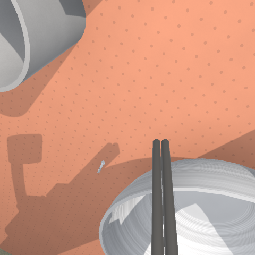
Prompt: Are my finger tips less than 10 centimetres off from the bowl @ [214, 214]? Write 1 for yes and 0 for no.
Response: 0

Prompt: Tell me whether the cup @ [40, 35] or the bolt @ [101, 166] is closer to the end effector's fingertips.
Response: The cup.

